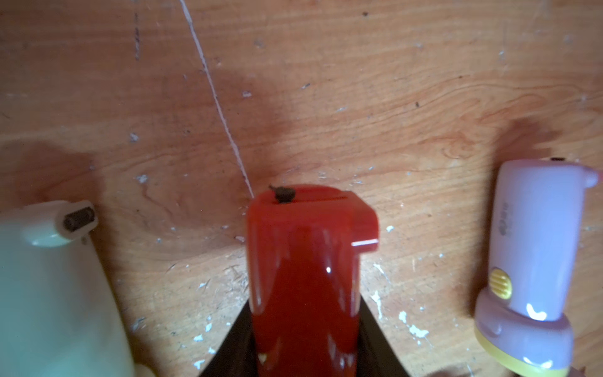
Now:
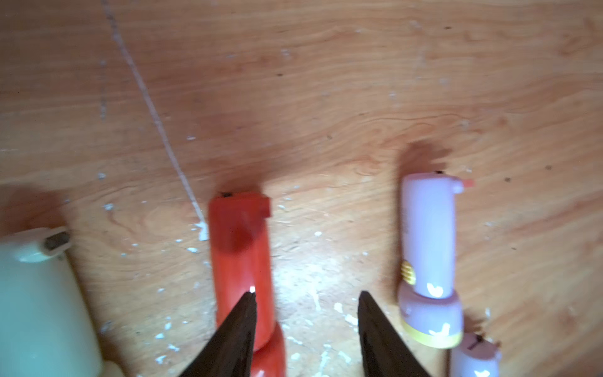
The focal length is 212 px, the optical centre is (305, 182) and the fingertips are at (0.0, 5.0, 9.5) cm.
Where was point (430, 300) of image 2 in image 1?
[528, 321]
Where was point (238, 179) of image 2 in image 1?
[302, 154]
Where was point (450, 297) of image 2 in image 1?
[556, 322]
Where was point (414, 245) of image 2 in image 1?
[515, 251]
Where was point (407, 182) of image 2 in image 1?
[512, 169]
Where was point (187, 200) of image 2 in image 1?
[238, 176]
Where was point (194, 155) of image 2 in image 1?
[249, 118]
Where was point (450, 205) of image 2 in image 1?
[577, 202]
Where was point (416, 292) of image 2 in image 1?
[509, 309]
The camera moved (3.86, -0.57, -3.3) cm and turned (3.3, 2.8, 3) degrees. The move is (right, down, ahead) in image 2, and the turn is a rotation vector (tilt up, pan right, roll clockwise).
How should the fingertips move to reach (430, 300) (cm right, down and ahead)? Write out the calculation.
In image 1: (528, 321)
Lens distortion: small
Corrected for the turn = (528, 321) rotated by (-3.3, -2.8, -3) degrees = (522, 320)
Shift in x = 522 − 430 = 92 px
Pixels from centre = 522 − 305 = 217 px
Depth = (focal length × move right − pixels from centre × move ahead) / shift = (212 × 3.86 − 217 × (-3.3)) / 92 = (818.32 − (-716.1)) / 92 = 1534.42 / 92 = 16.7 cm
Right of the camera ≈ 9.9 cm
Down from the camera ≈ 8.8 cm
Offset = (right, down, depth) − fingertips = (9.9, 8.8, 16.7) − (0.0, 5.0, 9.5) = (9.9, 3.8, 7.2) cm
Would the fingertips close on that exact spot? no
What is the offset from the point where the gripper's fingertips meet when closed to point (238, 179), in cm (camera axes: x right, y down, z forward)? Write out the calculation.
In image 1: (302, 154)
Lens distortion: small
Corrected for the turn = (302, 154) rotated by (-3.3, -2.8, -3) degrees = (291, 167)
Shift in x = 291 − 238 = 53 px
Pixels from centre = 291 − 305 = -14 px
Depth = (focal length × move right − pixels from centre × move ahead) / shift = (212 × 3.86 − (-14) × (-3.3)) / 53 = (818.32 − 46.2) / 53 = 772.12 / 53 = 14.6 cm
Right of the camera = (x − centre x) × depth / focal length = (238 − 305) × 14.6 / 212 = -4.6 cm
Down from the camera = (y − centre y) × depth / focal length = (179 − 182) × 14.6 / 212 = -0.2 cm
Offset = (right, down, depth) − fingertips = (-4.6, -0.2, 14.6) − (0.0, 5.0, 9.5) = (-4.6, -5.2, 5.1) cm
Would the fingertips close on that exact spot? no
